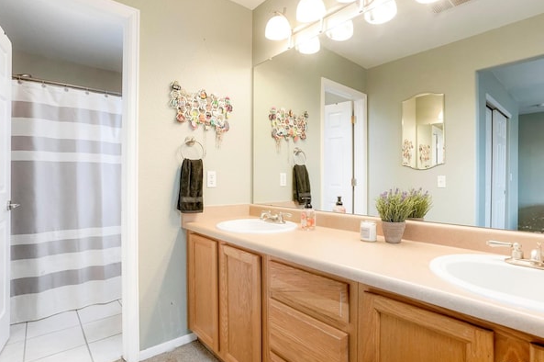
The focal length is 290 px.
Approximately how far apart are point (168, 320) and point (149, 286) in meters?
0.27

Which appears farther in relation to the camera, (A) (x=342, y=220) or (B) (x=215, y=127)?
(B) (x=215, y=127)

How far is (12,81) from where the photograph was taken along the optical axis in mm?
2192

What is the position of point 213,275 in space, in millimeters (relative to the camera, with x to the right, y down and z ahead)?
(-333, 531, 1630)

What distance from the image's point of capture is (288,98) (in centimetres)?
212

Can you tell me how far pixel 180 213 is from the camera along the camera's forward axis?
1914 mm

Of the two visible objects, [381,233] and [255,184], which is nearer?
[381,233]

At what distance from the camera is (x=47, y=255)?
2338 millimetres

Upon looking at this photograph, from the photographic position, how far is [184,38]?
192 centimetres

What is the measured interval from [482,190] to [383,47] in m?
0.86

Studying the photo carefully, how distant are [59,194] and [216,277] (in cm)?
173

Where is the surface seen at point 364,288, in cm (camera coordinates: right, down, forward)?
(30, 35, 96)

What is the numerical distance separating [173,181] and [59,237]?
4.43 feet

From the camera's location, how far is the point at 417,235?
53.3 inches

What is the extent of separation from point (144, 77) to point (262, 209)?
3.87 ft

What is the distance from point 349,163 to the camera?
1.75m

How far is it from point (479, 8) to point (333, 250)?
1187mm

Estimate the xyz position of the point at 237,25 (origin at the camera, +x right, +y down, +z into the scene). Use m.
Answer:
(-0.27, -1.19, 2.20)

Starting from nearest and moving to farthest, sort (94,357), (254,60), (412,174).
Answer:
(412,174) < (94,357) < (254,60)

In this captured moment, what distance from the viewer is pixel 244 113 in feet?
7.32

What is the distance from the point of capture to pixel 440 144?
135 cm

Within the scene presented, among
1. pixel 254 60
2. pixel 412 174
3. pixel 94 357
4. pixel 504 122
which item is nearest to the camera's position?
pixel 504 122
